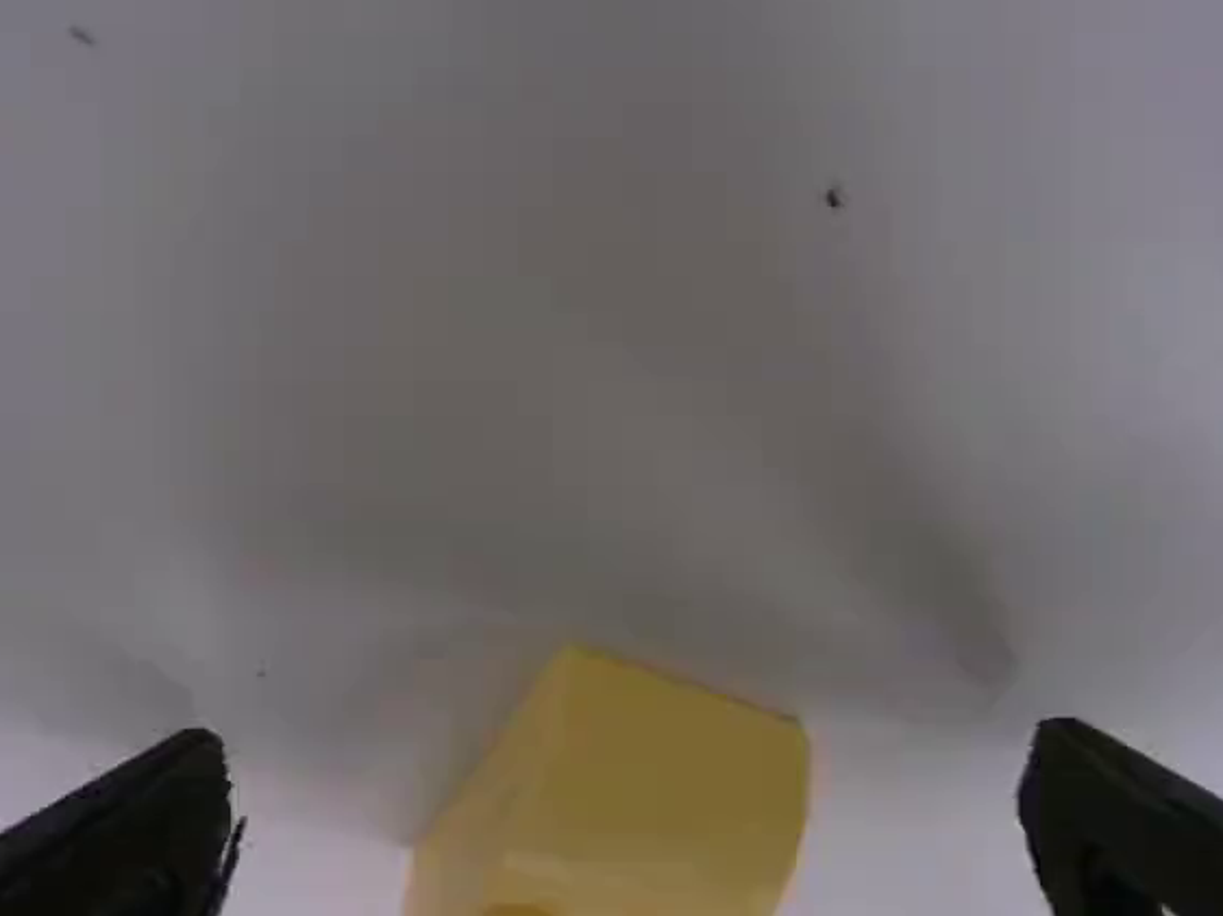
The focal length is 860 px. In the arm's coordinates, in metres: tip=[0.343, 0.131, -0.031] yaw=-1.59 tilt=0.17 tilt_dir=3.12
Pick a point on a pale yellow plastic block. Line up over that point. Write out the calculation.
Pale yellow plastic block: at (625, 832)
Going straight down, the gripper lands at: (631, 773)
Offset right in the picture ~ -0.001 m
Offset up in the picture ~ 0.001 m
Picture right, in the arm's axes = (cos(yaw), sin(yaw)) = (cos(-1.59), sin(-1.59)) = (-0.019, -1.000)
Picture up, in the arm's axes = (-sin(yaw), cos(yaw)) = (1.000, -0.019)
Move = offset right * picture right + offset up * picture up = -0.001 * (-0.019, -1.000) + 0.001 * (1.000, -0.019) = (0.001, 0.001) m
Goal = tip + move = (0.343, 0.131) + (0.001, 0.001) = (0.344, 0.132) m
Length of the move = sqrt(0.001**2 + 0.001**2) = 0.001 m
Lined up before the move (within 0.02 m)? 0.001 < 0.02, so yes
